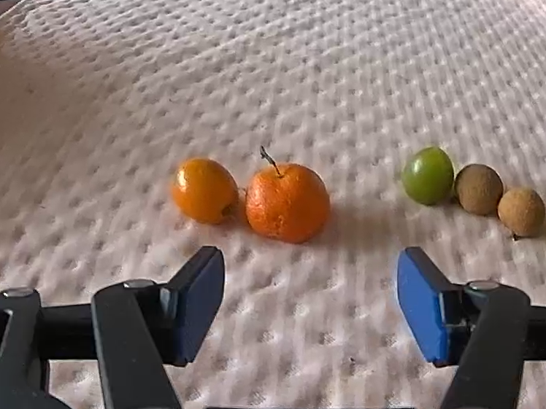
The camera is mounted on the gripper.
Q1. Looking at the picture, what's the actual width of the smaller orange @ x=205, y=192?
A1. Around 3.5 cm.

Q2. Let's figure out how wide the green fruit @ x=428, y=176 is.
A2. Around 2.8 cm.

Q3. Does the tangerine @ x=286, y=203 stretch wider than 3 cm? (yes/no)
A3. Yes.

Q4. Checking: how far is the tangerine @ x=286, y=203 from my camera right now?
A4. Around 25.0 cm.

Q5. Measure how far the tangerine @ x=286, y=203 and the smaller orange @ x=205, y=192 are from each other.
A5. Around 4.3 cm.

